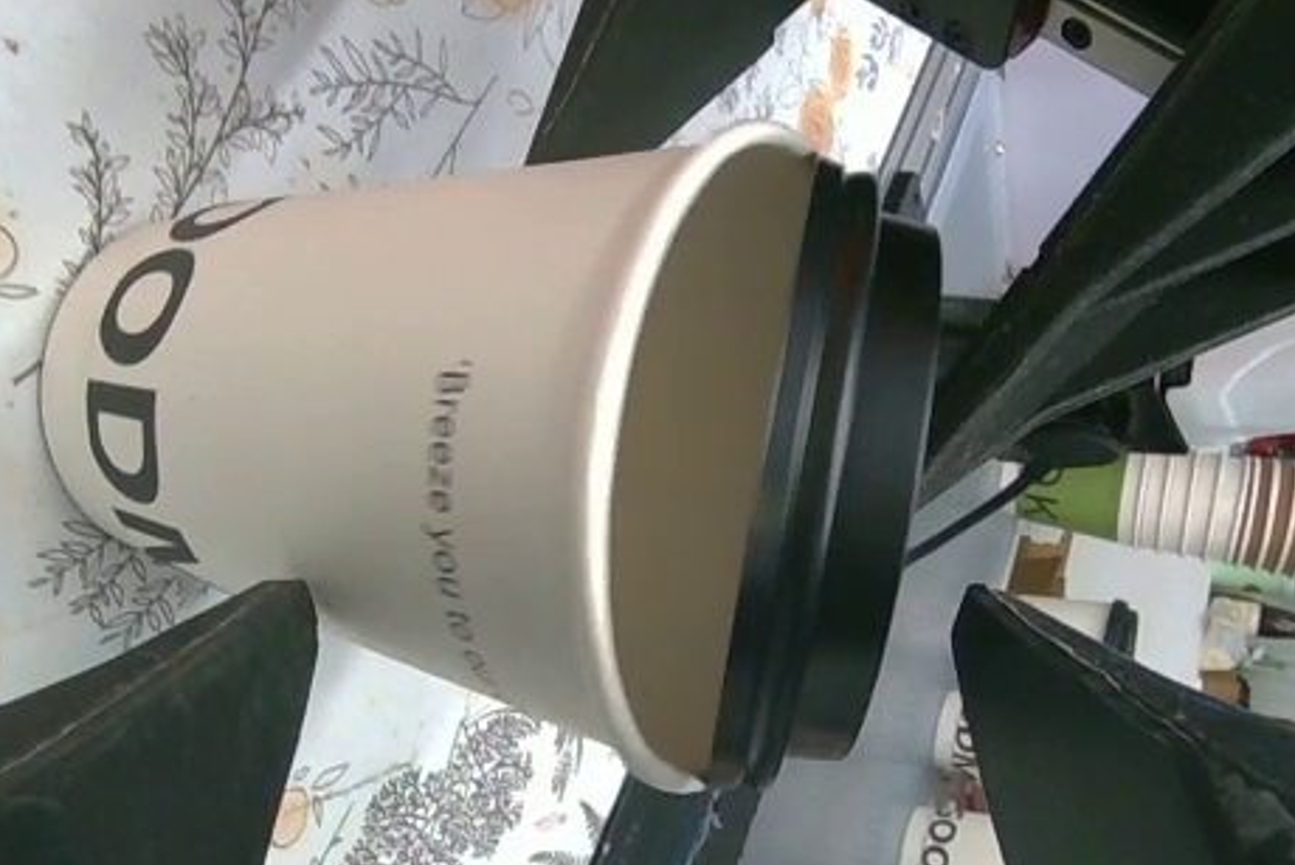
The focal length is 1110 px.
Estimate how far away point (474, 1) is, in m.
0.254
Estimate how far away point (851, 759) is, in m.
0.624
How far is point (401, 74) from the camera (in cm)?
23.6
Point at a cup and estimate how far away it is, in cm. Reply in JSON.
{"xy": [570, 426], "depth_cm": 11.0}
